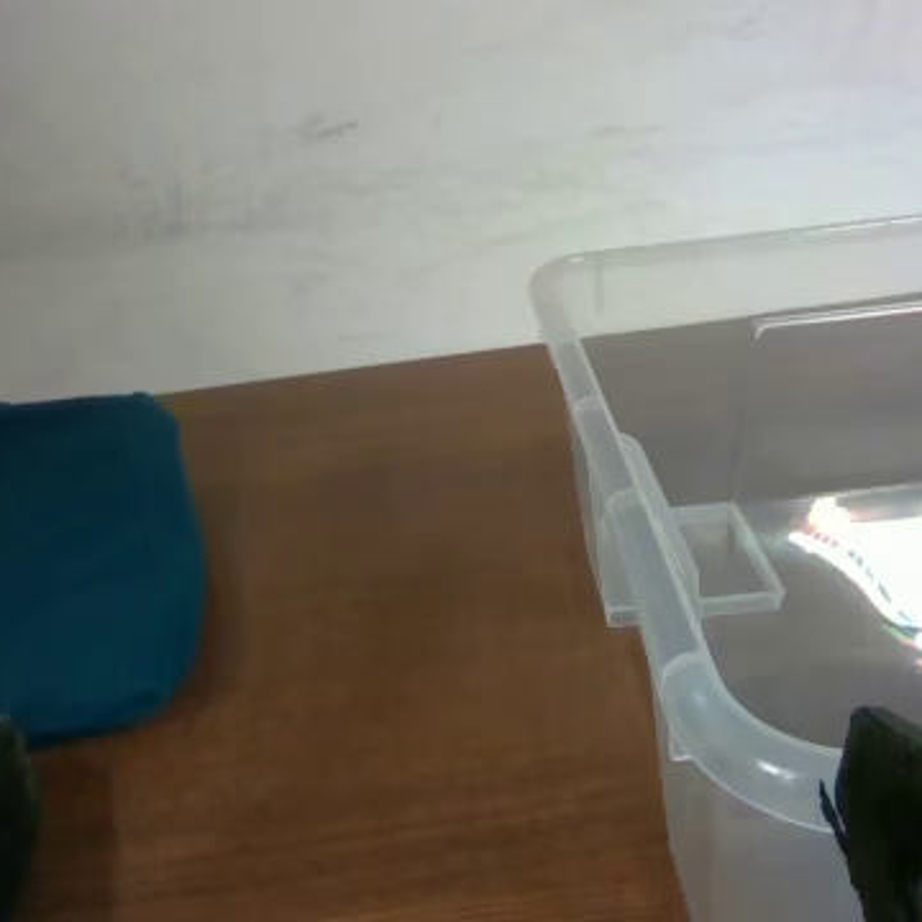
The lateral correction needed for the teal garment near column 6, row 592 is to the left.
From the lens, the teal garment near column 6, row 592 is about thirty-six centimetres away.
